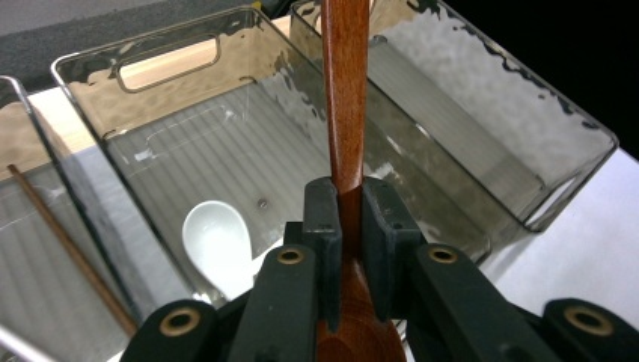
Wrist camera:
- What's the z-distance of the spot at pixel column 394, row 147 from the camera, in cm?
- 24.6 cm
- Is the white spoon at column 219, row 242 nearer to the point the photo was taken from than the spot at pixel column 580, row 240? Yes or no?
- yes
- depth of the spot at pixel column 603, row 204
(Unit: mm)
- 334 mm
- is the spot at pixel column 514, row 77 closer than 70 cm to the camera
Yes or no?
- yes
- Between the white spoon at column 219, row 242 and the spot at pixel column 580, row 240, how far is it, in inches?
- 12.9 in
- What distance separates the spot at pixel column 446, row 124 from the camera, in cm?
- 35.2 cm
